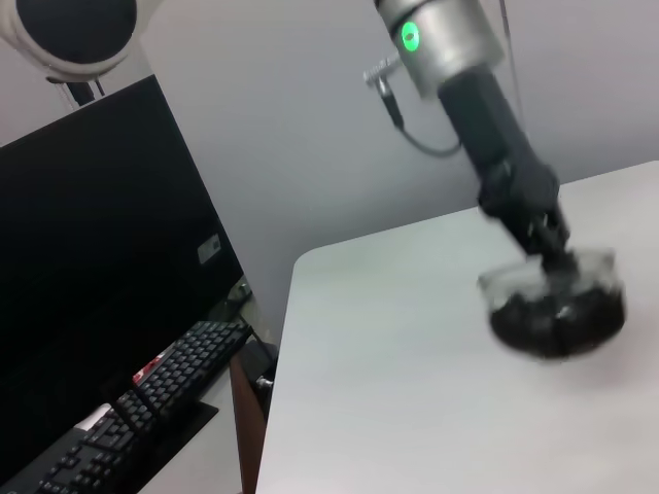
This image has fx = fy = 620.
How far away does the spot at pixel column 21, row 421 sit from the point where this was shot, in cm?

72.7 centimeters

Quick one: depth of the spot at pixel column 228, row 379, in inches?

38.2 inches

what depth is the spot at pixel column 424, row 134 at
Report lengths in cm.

75.7 centimeters

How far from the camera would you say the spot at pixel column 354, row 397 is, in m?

0.525 meters

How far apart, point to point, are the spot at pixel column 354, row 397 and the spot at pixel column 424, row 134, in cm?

36.4 centimeters

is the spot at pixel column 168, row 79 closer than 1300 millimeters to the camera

yes

